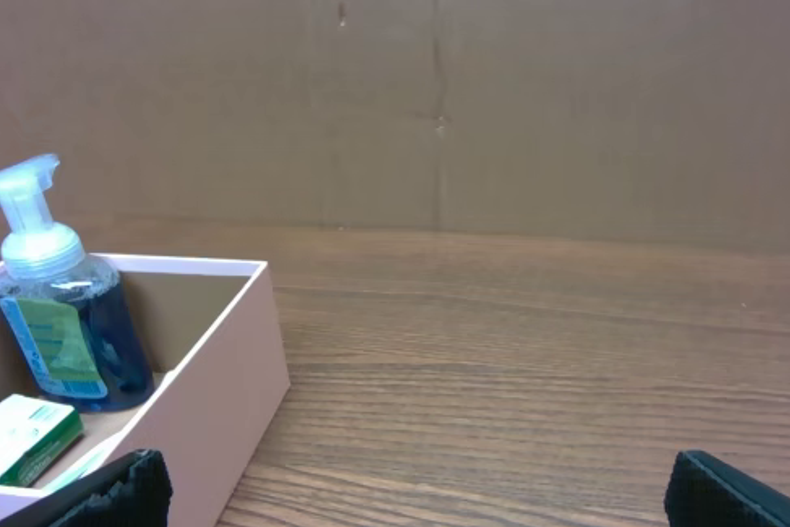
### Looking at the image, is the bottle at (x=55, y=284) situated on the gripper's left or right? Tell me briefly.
My answer: left.

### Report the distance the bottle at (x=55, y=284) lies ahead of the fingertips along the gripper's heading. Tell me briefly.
About 22 cm along the axis.

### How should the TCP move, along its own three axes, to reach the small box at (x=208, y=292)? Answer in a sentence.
You'd move 14 cm left, 8 cm down and 25 cm forward.

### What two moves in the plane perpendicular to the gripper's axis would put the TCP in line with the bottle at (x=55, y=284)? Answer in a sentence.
The alignment correction needed for the bottle at (x=55, y=284) in the tool frame is 22 cm left and 6 cm down.

